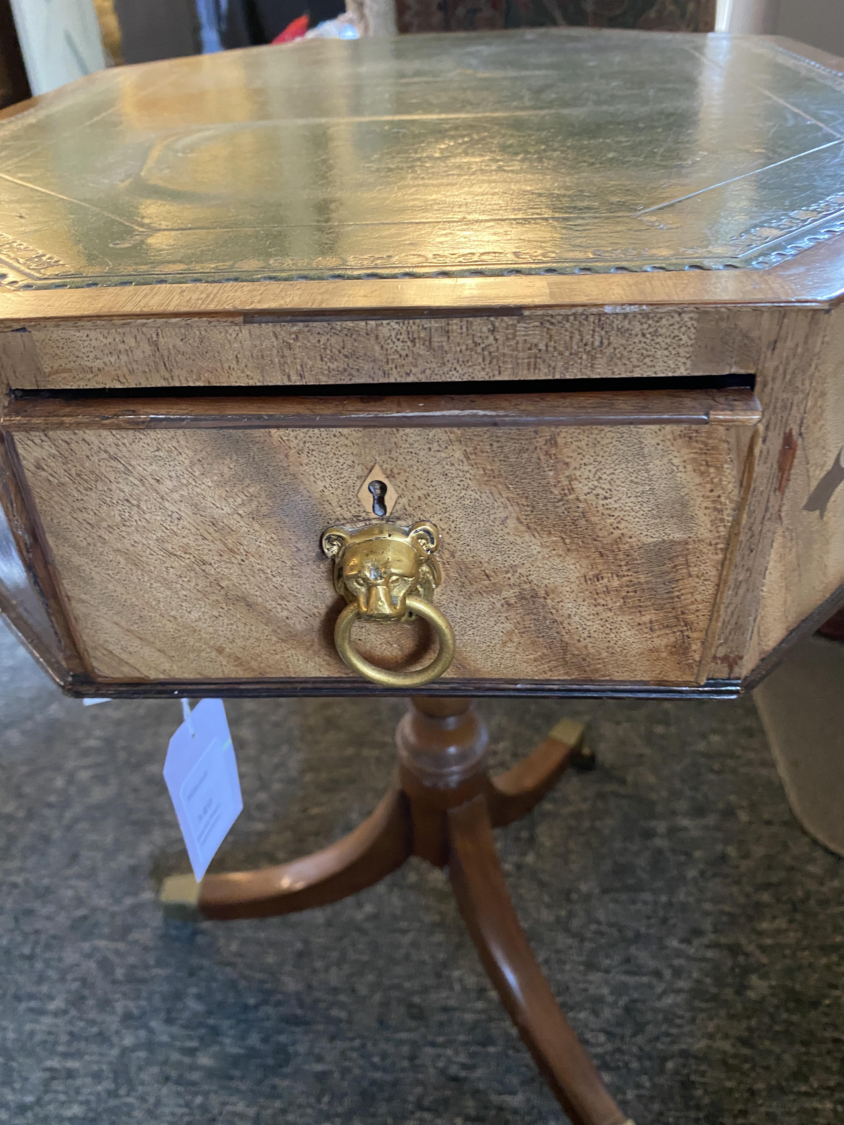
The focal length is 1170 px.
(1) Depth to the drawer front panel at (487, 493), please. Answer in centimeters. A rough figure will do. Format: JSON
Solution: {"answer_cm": 42}
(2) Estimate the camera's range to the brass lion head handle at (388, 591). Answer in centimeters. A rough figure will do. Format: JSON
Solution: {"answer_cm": 42}
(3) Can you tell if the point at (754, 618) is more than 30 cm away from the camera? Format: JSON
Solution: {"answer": true}
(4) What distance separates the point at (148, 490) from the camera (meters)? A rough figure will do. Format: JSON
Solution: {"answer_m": 0.43}
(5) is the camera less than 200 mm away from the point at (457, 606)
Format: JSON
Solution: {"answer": false}
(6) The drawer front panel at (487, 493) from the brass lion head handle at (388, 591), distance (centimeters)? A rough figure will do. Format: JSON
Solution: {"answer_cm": 5}
